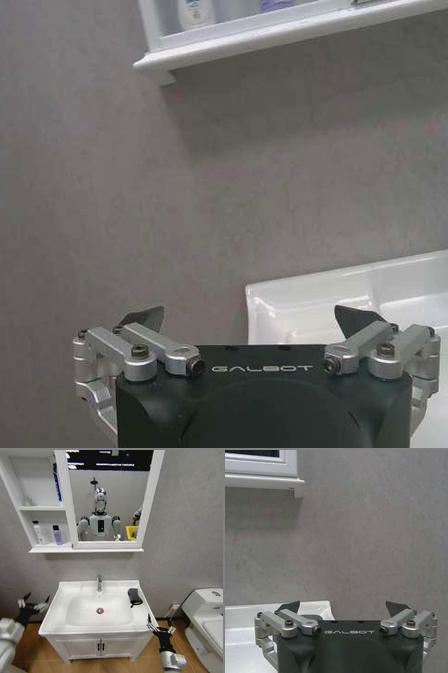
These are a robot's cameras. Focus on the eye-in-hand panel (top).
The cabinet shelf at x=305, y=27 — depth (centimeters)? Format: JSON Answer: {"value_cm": 47.8}
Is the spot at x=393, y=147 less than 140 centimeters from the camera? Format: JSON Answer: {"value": true}
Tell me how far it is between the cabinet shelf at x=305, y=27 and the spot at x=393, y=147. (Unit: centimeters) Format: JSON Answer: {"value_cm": 25.2}
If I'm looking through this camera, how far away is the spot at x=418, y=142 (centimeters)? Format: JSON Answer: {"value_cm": 60.0}
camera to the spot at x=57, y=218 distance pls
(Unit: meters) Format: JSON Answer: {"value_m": 0.672}
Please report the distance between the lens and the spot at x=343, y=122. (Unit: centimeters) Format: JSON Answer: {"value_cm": 60.2}
